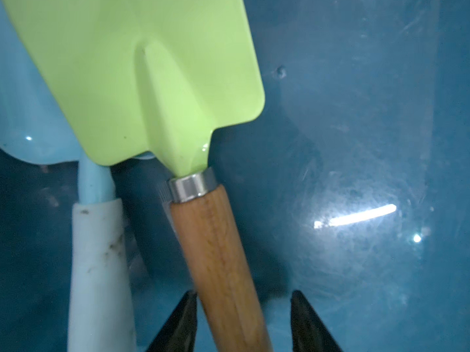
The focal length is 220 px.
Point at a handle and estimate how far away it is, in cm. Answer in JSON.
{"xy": [205, 227], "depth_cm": 7.3}
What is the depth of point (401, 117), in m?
0.085
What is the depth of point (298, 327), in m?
0.079
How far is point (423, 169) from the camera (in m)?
0.089
